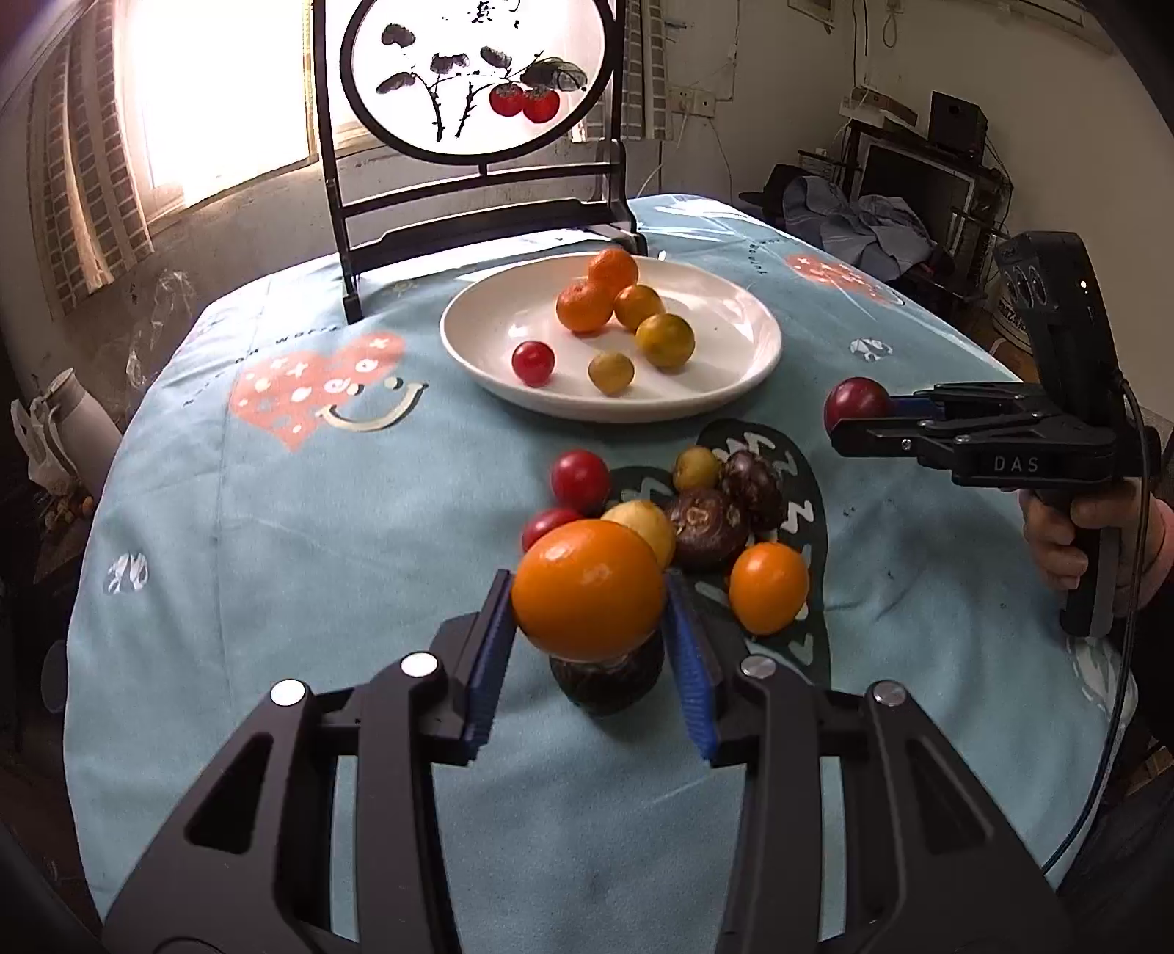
<question>Is the orange more than 20 millimeters in width? (yes/no)</question>
<answer>Yes</answer>
<question>Depth estimate for the orange, please. (in mm)</question>
<answer>99 millimeters</answer>
